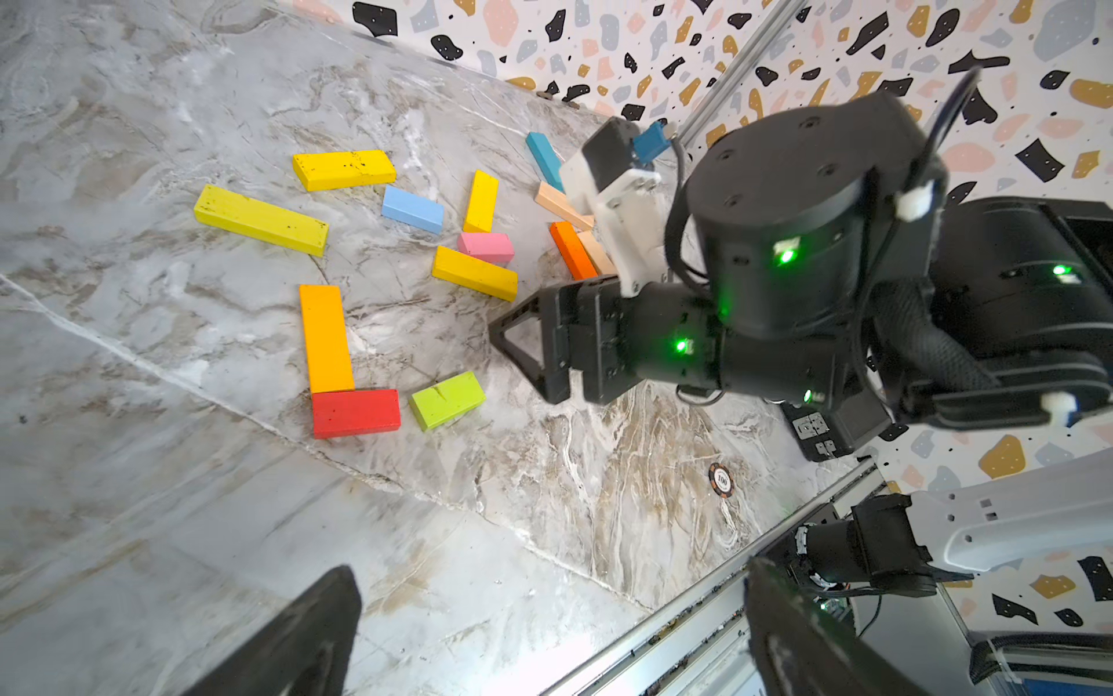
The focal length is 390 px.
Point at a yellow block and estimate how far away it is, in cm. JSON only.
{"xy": [229, 211], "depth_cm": 31.7}
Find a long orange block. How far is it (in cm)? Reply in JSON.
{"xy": [570, 245], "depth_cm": 50.3}
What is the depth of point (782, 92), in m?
0.76
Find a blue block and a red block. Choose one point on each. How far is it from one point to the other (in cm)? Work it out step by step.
Blue block: at (407, 209), depth ≈ 40.0 cm
Red block: at (345, 412), depth ≈ 29.4 cm
Gap across the image ≈ 18.2 cm
Depth gap = 40.0 - 29.4 = 10.6 cm
Total distance = √(gap across the image² + depth gap²) = √(18.2² + 10.6²) = 21.1 cm
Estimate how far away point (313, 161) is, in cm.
37.2
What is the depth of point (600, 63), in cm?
69.1
